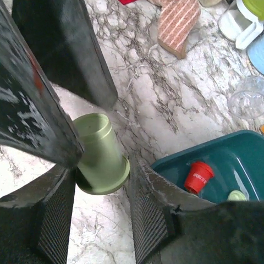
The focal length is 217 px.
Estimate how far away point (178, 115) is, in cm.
39.1
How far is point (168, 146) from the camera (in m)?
0.366
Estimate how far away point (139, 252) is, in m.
0.096
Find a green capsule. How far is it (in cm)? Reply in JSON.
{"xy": [99, 152], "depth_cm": 11.5}
